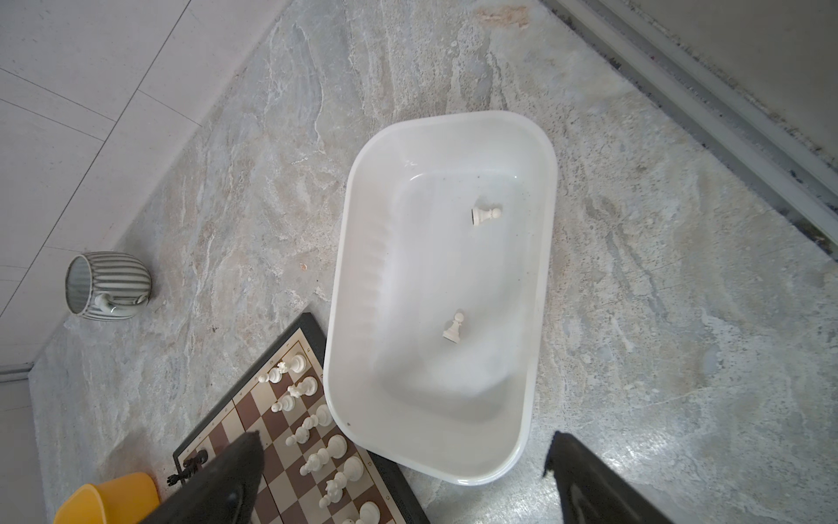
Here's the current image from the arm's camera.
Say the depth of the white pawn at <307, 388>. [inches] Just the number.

11.9

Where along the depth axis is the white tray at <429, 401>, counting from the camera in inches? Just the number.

10.9

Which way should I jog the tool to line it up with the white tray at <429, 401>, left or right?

right

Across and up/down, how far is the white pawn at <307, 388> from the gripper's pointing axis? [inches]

left by 3.8 and down by 5.5

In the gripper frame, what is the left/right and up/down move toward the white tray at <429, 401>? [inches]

right by 1.0 and down by 5.1

